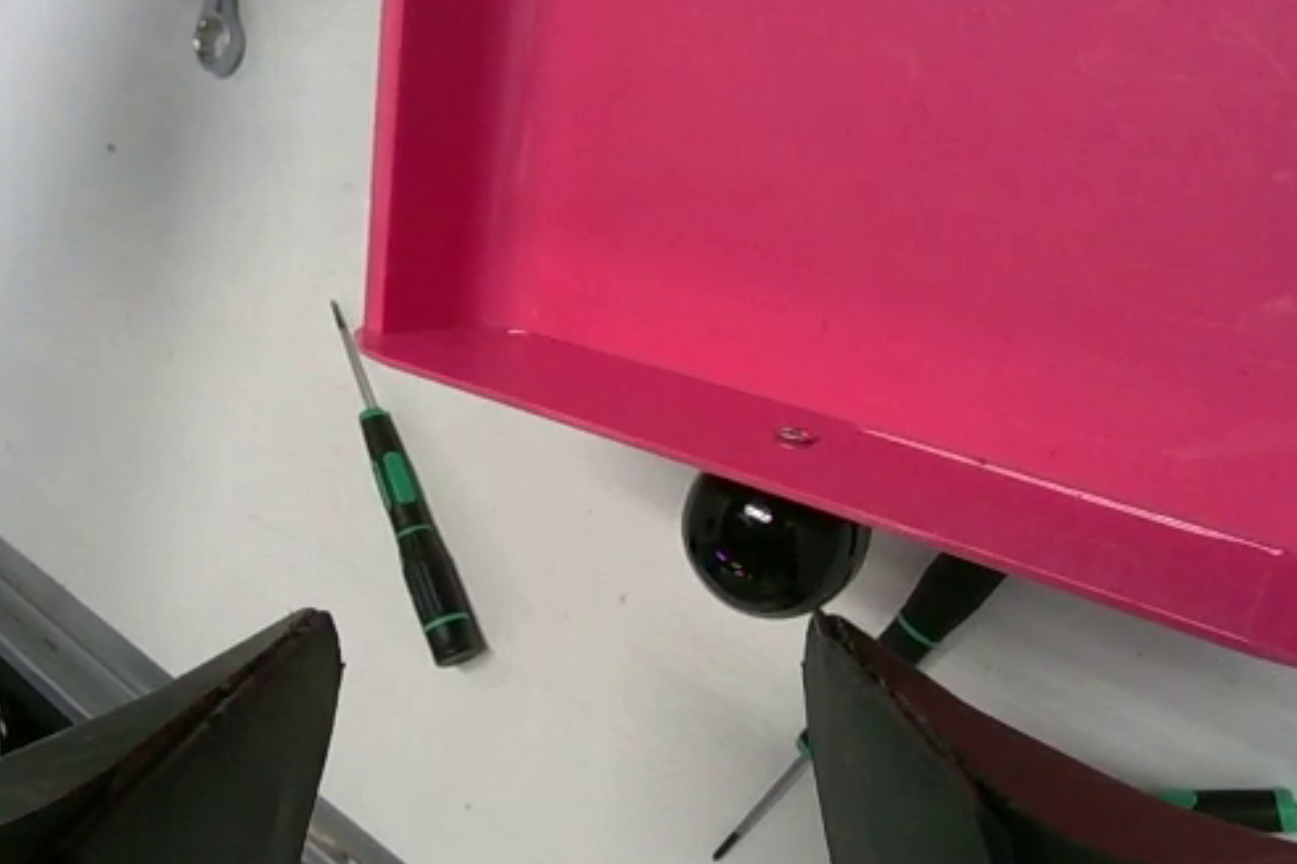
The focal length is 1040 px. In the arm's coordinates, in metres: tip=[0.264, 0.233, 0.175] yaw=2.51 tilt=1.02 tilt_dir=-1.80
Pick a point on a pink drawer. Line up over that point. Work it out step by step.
Pink drawer: at (957, 162)
Spot straight below the gripper: (903, 591)
Gap right in the image ≈ 0.044 m
Gap up in the image ≈ 0.073 m
Image right, in the arm's axes = (cos(yaw), sin(yaw)) = (cos(2.51), sin(2.51)) = (-0.807, 0.590)
Image up, in the arm's axes = (-sin(yaw), cos(yaw)) = (-0.590, -0.807)
Move = gap right · image right + gap up · image up = 0.044 · (-0.807, 0.590) + 0.073 · (-0.590, -0.807) = (-0.079, -0.033) m
New position = tip + move = (0.264, 0.233) + (-0.079, -0.033) = (0.185, 0.200) m
Length of the move = √((-0.079)² + (-0.033)²) = 0.086 m
Lined up before moving (within 0.02 m)? 0.086 ≥ 0.02, so no
